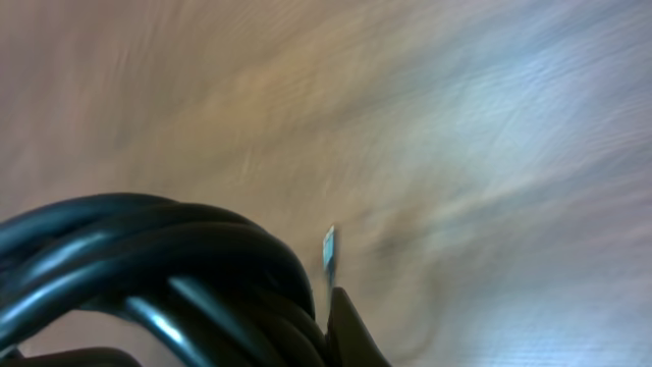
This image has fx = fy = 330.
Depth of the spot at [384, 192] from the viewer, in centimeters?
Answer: 26.5
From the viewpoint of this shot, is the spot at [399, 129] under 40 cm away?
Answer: yep
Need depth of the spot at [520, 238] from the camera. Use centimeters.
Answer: 21.7
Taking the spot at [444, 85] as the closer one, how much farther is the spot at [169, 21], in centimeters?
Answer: 15.9
